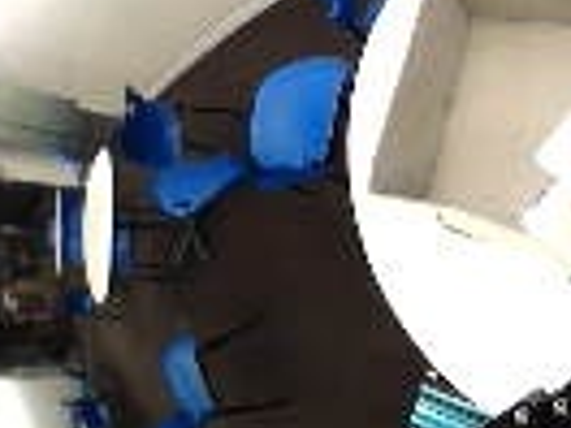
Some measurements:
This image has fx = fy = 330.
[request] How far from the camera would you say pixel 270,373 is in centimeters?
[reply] 200
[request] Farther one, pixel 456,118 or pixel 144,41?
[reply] pixel 144,41
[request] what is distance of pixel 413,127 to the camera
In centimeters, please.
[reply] 38
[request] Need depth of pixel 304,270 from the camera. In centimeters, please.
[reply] 181
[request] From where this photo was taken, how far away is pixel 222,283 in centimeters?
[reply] 239
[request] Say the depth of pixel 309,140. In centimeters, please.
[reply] 113
